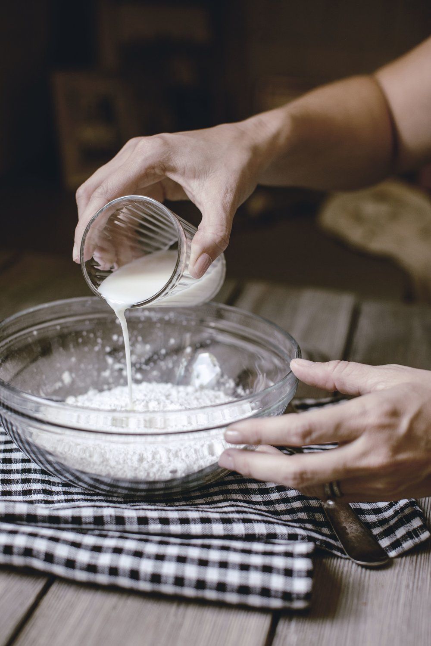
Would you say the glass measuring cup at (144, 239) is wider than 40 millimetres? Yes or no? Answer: Yes
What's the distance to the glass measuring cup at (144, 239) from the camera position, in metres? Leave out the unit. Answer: 0.580
